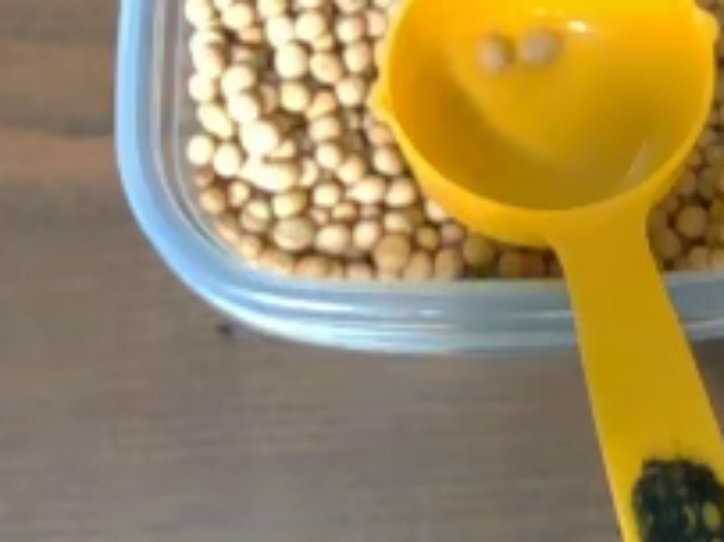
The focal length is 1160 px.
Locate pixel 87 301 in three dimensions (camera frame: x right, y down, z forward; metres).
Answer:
(-0.066, 0.007, 0.301)

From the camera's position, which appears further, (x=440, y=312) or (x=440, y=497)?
(x=440, y=497)

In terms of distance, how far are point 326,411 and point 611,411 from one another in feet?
0.341

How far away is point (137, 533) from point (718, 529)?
0.149 metres

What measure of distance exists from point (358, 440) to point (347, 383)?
1.4cm

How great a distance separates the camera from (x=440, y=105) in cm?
23.9

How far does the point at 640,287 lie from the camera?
204mm

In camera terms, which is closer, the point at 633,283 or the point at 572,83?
the point at 633,283

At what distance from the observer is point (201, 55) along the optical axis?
239 millimetres

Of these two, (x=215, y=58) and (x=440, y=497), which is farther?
(x=440, y=497)

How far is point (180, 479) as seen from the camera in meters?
0.290

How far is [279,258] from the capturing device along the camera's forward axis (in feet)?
0.765

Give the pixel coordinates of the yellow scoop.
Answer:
(554, 87)

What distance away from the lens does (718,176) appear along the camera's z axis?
0.234m

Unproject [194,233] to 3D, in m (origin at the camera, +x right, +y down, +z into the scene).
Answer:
(-0.030, -0.008, 0.226)

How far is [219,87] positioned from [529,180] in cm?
6.6

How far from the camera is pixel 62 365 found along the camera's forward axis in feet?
0.981

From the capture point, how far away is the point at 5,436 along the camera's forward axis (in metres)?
0.297
